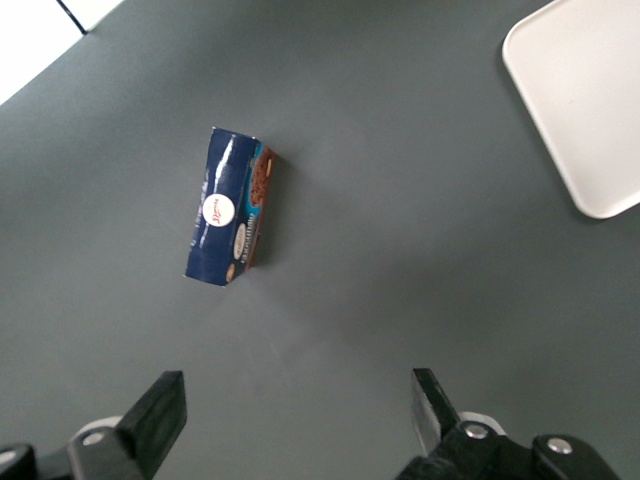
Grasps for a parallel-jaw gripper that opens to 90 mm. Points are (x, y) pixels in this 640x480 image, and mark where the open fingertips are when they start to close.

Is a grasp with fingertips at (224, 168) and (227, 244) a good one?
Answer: No

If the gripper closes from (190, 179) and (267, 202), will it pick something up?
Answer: Yes

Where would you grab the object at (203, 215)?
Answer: [[186, 200], [261, 232]]

